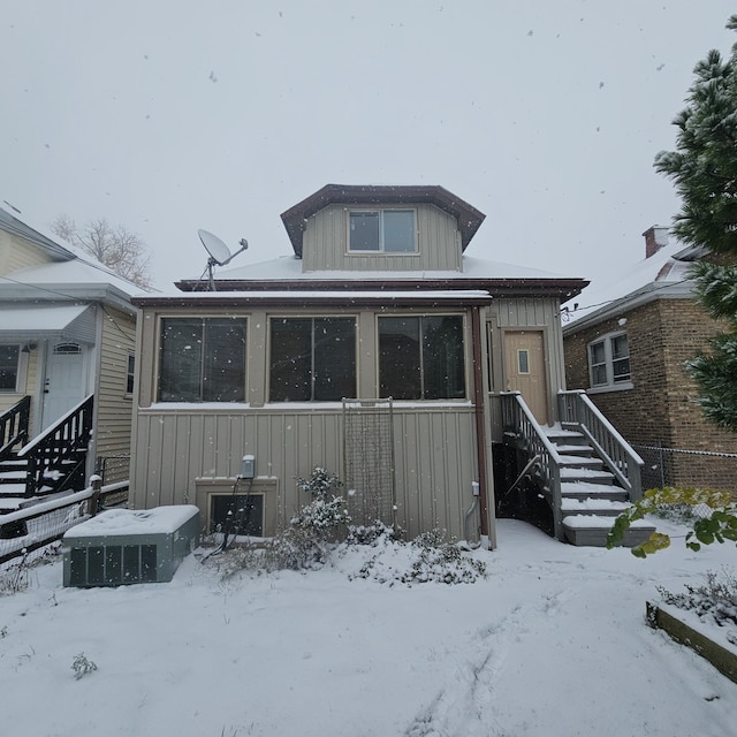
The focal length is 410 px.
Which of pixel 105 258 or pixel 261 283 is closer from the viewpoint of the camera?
pixel 261 283

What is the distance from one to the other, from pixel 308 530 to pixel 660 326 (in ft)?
26.7

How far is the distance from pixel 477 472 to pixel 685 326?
6.02m

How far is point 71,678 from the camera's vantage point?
2.91 meters

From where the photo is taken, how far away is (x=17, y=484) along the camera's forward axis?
6.71m

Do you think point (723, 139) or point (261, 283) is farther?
point (261, 283)

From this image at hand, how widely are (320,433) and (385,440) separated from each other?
94 centimetres

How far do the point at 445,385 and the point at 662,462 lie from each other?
5587 mm

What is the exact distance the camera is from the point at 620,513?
19.7ft

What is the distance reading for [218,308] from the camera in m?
6.05

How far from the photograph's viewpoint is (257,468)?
584cm

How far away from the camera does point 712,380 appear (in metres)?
3.03

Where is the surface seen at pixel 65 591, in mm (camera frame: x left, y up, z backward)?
(3316, -2435, -4469)

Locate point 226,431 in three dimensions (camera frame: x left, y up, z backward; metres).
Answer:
(2.05, -0.90, -5.89)

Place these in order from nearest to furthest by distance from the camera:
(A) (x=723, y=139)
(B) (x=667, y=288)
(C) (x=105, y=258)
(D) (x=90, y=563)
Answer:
(A) (x=723, y=139), (D) (x=90, y=563), (B) (x=667, y=288), (C) (x=105, y=258)

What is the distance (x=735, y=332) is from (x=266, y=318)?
17.2 feet

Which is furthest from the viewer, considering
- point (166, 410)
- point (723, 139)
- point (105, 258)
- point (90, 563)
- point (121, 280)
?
point (105, 258)

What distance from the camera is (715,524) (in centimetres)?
241

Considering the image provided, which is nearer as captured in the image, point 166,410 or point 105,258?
point 166,410

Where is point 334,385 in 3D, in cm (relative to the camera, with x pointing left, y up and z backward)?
(51, -25, -612)

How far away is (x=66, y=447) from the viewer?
7199 millimetres

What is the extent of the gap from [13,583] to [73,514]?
223 cm

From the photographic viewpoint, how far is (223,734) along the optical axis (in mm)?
2438
